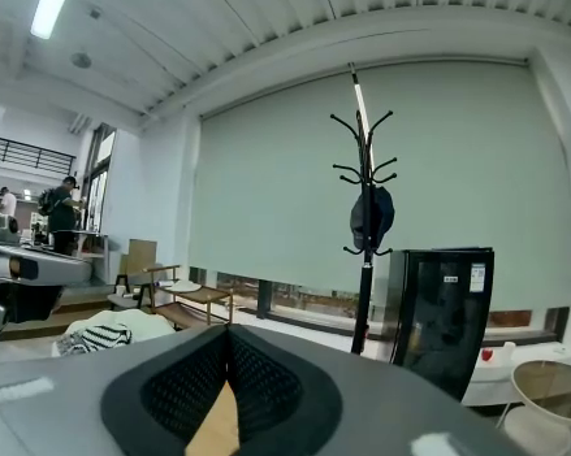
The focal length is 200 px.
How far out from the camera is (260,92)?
1.789 meters

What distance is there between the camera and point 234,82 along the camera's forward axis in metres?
1.709

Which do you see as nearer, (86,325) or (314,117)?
(86,325)

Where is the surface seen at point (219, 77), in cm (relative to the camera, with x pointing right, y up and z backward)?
(-58.9, 155.8, -163.8)

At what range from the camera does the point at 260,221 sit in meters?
1.694

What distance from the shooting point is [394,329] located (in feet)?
2.640

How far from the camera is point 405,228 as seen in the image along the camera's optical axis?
1315mm

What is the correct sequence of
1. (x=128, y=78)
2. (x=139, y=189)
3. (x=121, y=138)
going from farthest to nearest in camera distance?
(x=121, y=138), (x=139, y=189), (x=128, y=78)

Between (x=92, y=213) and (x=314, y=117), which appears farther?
(x=92, y=213)

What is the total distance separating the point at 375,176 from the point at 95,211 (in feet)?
18.236

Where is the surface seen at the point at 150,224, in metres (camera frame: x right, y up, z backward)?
(-1.596, 0.048, -1.975)

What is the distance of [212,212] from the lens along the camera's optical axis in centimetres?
188.3

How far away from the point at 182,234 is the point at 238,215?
68.5 centimetres

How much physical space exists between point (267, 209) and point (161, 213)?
48.51 inches

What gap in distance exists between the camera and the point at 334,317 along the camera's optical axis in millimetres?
1549

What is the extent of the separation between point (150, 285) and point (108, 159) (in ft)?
13.244

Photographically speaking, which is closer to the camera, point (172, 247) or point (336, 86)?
point (336, 86)

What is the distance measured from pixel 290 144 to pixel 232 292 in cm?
130.3

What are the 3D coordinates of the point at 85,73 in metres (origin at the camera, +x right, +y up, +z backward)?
(-2.099, 1.828, -1.102)

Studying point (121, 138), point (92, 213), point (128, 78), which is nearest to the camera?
point (128, 78)

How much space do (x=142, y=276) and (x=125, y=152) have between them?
232.6 cm

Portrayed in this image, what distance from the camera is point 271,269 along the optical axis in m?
1.626

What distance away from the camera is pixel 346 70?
1.502m
